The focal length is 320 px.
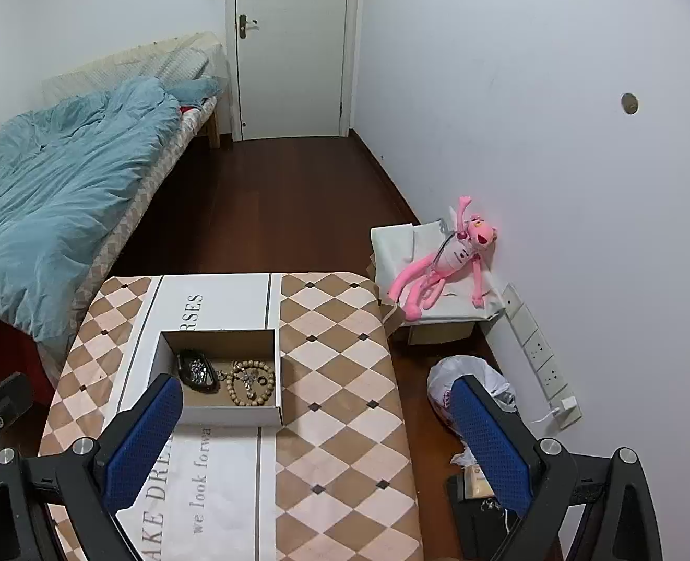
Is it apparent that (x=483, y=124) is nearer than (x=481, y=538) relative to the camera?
No

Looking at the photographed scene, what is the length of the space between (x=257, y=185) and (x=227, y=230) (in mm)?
461

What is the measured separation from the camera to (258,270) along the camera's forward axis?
4.173 feet

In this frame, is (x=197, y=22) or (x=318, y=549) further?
(x=197, y=22)

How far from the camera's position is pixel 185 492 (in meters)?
0.31

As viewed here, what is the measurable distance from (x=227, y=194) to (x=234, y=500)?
1.66 meters

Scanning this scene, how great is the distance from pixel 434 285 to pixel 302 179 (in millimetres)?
1192

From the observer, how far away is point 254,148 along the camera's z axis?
2.22 meters

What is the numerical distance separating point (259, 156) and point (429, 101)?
4.351ft

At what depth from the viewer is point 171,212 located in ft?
5.04

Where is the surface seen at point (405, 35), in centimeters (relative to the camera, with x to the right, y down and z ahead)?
(33.1, -120.1, 123.2)

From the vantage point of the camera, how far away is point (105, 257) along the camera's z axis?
24.99 inches

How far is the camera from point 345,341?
518mm

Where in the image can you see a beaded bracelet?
[251,382]

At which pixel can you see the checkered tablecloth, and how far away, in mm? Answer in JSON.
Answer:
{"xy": [338, 416], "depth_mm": 423}

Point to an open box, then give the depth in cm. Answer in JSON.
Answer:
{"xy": [224, 416], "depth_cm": 35.9}

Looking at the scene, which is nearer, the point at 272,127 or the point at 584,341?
the point at 584,341

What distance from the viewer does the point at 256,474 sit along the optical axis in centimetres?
34.8

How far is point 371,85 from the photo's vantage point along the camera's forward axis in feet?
5.97

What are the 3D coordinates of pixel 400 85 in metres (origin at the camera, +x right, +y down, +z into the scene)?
(0.305, -1.002, 1.428)
